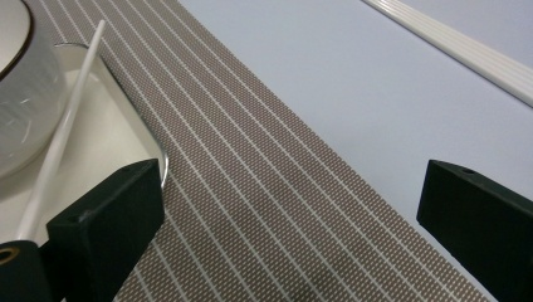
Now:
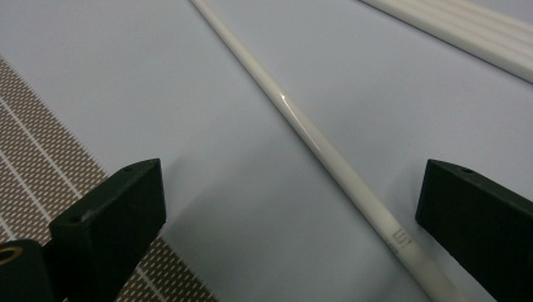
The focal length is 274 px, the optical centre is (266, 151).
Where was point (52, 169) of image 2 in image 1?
[286, 132]
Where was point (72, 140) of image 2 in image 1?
[295, 117]
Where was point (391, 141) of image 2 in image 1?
[506, 156]
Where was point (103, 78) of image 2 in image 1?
[307, 82]
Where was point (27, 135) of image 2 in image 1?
[264, 108]
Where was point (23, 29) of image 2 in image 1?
[243, 40]
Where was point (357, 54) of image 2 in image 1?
[477, 100]
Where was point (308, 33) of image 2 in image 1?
[442, 80]
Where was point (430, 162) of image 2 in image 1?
on the gripper
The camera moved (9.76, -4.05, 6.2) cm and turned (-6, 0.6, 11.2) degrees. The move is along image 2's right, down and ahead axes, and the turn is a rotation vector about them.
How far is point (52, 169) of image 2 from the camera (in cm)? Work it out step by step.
Match in image 1: (286, 132)
Lens distortion: small
With the camera's turn undone = (286, 132) rotated by (6, -0.6, -11.2) degrees = (276, 100)
Parallax in x = 276 − 52 = 224 px
Pixels from centre = 276 − 266 = 10 px
Depth = (focal length × move right − pixels from centre × move ahead) / parallax = (274 × 9.76 − 10 × 6.2) / 224 = (2674.24 − 62) / 224 = 2612.24 / 224 = 11.7 cm
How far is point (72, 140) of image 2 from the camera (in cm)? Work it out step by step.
Match in image 1: (295, 117)
Lens distortion: small
With the camera's turn undone = (295, 117) rotated by (6, -0.6, -11.2) degrees = (283, 83)
Parallax in x = 283 − 72 = 211 px
Pixels from centre = 283 − 266 = 17 px
Depth = (focal length × move right − pixels from centre × move ahead) / parallax = (274 × 9.76 − 17 × 6.2) / 211 = (2674.24 − 105.4) / 211 = 2568.84 / 211 = 12.2 cm
